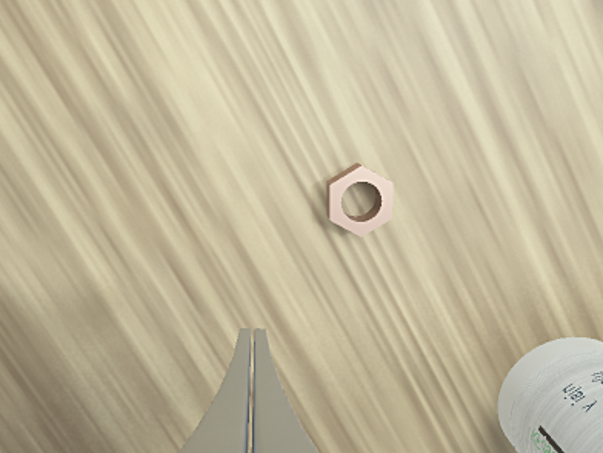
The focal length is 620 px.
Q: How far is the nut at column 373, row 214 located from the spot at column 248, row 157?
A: 2.3 inches
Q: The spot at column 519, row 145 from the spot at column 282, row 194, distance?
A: 4.0 inches
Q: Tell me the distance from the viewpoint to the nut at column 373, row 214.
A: 10.4 inches
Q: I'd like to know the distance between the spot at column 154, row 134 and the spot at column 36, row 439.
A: 6.2 inches
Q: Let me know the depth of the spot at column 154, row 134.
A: 10.3 inches
